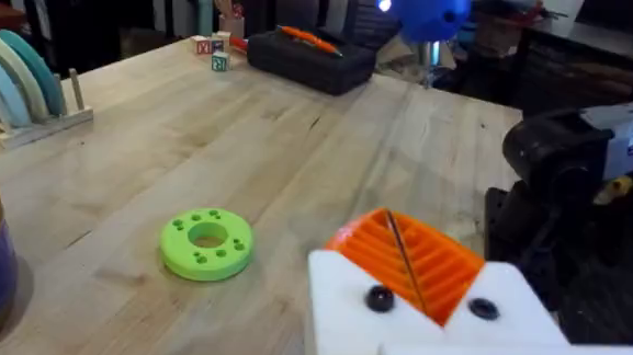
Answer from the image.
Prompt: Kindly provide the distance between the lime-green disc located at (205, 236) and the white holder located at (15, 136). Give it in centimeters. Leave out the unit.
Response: 29.8

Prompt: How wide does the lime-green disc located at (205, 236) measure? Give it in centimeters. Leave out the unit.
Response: 8.4

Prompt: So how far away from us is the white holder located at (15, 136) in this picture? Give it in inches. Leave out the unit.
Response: 19.7

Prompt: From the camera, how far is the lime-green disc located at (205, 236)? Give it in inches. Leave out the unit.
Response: 16.0

